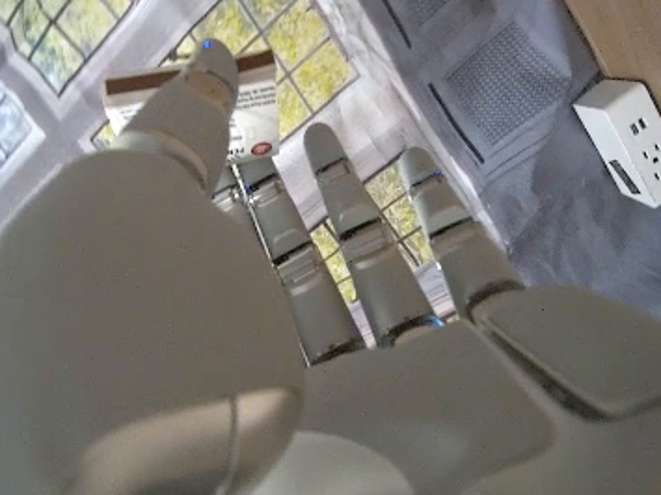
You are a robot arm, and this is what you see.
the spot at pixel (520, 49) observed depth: 56.0 cm.
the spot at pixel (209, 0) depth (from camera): 47.8 cm.
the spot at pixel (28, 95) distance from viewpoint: 53.8 cm.
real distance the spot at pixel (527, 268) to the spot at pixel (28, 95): 73.5 cm.
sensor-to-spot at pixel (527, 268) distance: 61.7 cm.
